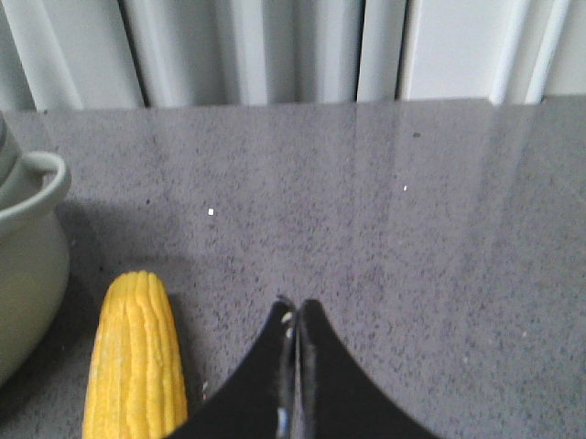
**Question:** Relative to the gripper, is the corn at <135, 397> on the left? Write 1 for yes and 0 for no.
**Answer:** 1

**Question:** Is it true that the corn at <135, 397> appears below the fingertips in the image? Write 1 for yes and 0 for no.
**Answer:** 1

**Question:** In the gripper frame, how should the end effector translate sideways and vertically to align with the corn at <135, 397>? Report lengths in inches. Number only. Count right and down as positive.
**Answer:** (-3.1, 3.7)

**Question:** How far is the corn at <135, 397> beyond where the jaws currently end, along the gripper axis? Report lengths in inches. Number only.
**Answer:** 3.1

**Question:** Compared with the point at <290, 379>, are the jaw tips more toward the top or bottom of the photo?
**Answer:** top

